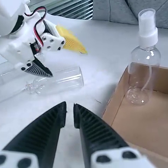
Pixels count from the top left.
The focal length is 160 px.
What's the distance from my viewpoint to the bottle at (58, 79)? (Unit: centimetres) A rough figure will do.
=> I'd say 34 cm.
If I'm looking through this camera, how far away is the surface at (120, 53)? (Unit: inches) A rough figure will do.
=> It's 16 in away.
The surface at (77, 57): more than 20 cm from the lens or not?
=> yes
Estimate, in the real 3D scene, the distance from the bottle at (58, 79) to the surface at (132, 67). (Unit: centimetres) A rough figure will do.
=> Best guess: 17 cm.
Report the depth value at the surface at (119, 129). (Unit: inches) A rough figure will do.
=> Roughly 9 in from the viewpoint.
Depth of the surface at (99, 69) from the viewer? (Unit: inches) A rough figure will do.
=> Somewhere near 14 in.
